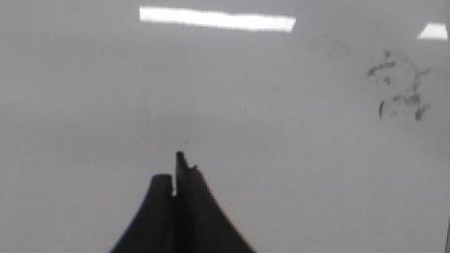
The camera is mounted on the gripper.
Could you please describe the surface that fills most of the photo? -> It is a smooth, shiny, pale grey surface with bright reflections and a few dark marks.
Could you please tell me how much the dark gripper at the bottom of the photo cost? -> Sorry, the photo can't show that.
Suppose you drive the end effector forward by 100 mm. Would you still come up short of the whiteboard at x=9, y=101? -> yes
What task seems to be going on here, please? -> It isn't certain, but the robot may be about to write on the surface or wipe away the dark marks.
